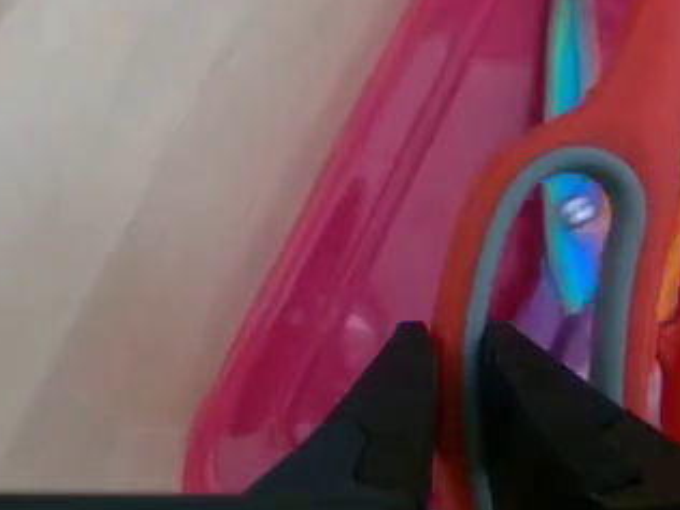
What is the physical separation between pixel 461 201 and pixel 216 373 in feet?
0.27

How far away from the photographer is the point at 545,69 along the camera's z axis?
0.682 ft

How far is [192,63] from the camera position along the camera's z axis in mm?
179

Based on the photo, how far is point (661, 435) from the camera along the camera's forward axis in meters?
0.07

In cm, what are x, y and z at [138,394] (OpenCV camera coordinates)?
(-4.8, 3.4, 17.2)

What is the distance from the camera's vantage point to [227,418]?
17.7 centimetres

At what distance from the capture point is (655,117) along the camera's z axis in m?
0.10

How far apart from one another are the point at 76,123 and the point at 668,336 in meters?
0.14

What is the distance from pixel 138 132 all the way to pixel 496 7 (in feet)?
0.36

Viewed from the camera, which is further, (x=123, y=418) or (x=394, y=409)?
(x=123, y=418)

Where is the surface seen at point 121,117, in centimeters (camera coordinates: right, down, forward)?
(-5.3, -3.4, 17.3)

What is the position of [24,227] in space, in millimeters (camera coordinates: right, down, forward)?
(-73, -7, 166)

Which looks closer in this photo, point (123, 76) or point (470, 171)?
point (123, 76)

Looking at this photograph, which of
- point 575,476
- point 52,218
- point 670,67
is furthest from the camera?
point 52,218

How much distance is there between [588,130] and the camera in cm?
9.9

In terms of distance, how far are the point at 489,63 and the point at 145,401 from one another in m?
0.13

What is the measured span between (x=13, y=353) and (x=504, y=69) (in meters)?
0.15

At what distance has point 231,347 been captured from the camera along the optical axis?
0.588 feet

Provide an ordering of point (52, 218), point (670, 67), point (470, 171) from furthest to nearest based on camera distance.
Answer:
point (470, 171) > point (52, 218) > point (670, 67)

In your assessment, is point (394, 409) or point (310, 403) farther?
point (310, 403)

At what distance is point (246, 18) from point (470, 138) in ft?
0.23

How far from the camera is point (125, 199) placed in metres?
0.17

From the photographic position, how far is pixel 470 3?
0.664 ft
